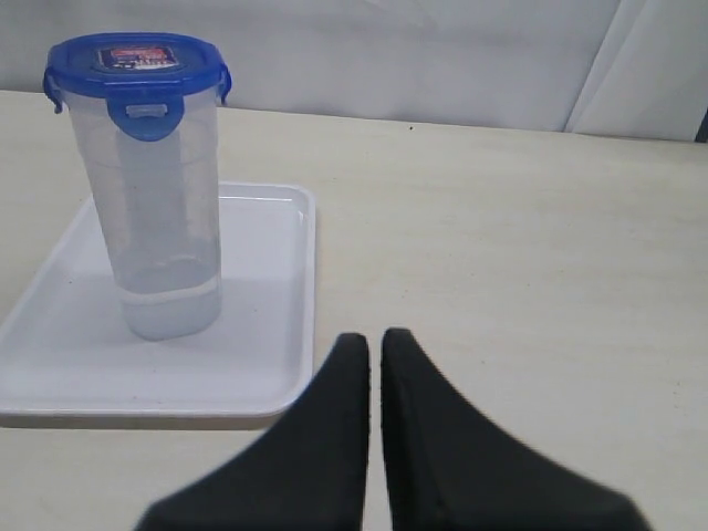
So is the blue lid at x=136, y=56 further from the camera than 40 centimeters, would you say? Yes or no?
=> No.
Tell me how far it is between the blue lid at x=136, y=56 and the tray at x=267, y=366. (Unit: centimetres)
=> Looks like 20.0 centimeters.
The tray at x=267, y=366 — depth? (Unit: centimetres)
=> The camera is 35.8 centimeters from the tray at x=267, y=366.
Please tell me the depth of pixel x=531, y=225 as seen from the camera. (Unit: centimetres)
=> Estimated at 53.0 centimeters.
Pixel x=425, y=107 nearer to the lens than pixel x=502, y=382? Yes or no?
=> No.
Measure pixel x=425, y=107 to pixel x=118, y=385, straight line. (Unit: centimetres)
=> It's about 50.7 centimeters.
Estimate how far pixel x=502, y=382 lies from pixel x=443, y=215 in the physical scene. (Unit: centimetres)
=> It comes to 20.8 centimeters.
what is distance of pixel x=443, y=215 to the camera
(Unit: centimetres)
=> Its depth is about 53.2 centimeters.
